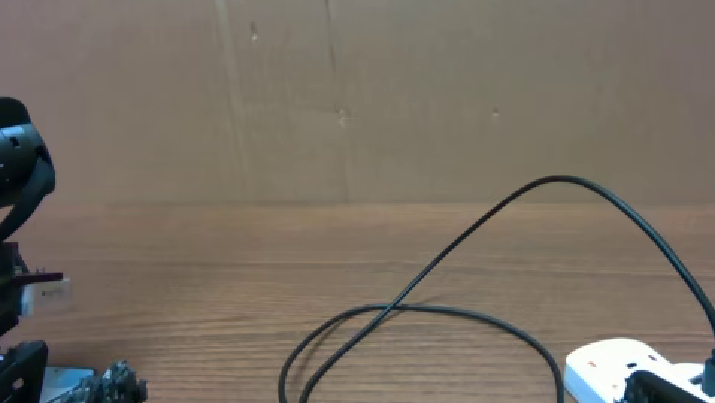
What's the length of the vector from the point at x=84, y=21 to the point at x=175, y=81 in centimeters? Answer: Measured point to point, the point at x=84, y=21 and the point at x=175, y=81 are 13 cm apart.
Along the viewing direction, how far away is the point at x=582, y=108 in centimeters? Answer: As far as I can tell, the point at x=582, y=108 is 54 cm from the camera.
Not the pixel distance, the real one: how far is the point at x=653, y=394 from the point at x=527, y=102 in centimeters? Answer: The 3D distance between the point at x=653, y=394 and the point at x=527, y=102 comes to 52 cm.
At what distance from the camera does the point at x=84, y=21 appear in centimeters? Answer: The distance from the camera to the point at x=84, y=21 is 65 cm.
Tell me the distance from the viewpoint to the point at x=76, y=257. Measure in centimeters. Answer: The distance from the camera to the point at x=76, y=257 is 60 cm.
